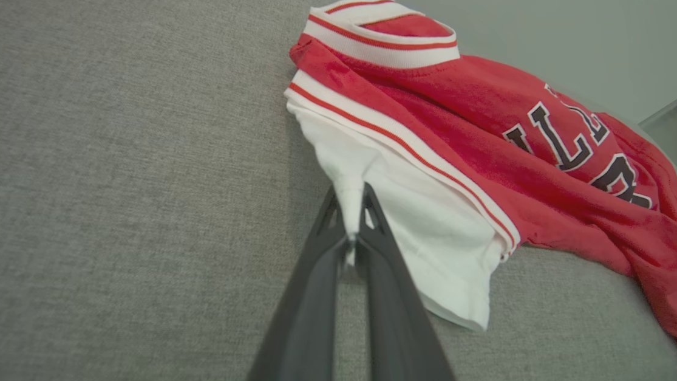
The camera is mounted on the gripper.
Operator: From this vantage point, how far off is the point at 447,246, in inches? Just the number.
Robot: 6.0
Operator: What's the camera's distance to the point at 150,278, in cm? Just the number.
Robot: 11.2
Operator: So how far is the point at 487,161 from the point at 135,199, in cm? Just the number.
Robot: 19.7
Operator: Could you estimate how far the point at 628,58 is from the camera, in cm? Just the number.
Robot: 69.8
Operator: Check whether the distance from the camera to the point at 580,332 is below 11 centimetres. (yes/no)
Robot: No.
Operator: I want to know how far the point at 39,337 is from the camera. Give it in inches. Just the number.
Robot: 3.7
